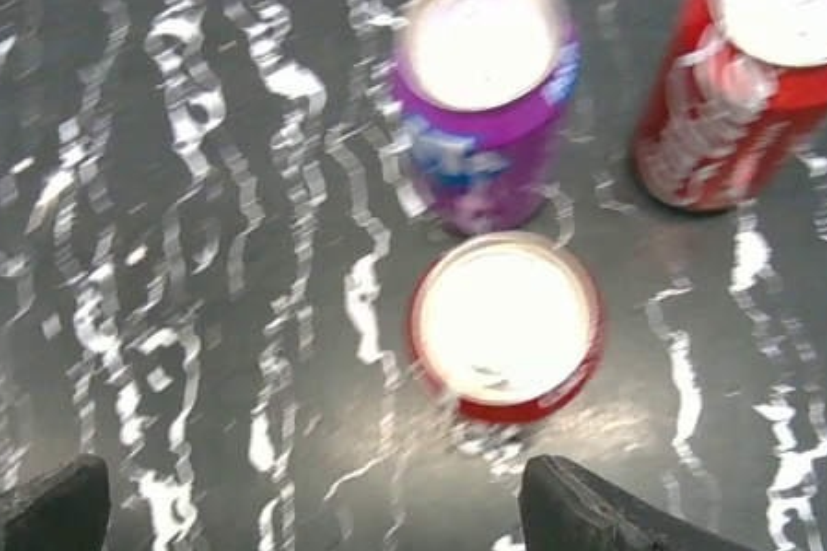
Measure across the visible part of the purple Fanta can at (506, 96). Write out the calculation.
Physical size ≈ 6.0 cm
Endpoints: (396, 90), (568, 100)
Size in pixels = √((568 - 396)² + (100 - 90)²) = 172 px
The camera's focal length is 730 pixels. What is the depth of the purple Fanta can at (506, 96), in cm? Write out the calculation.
Depth = focal length × physical size / size in pixels = 730 × 6.0 / 172 = 25.5 cm
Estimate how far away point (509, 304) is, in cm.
22.7
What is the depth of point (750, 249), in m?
0.326
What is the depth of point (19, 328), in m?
0.386
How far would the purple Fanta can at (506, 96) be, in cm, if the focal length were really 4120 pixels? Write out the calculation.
Depth = focal length × physical size / size in pixels = 4120 × 6.0 / 172 = 143.7 cm
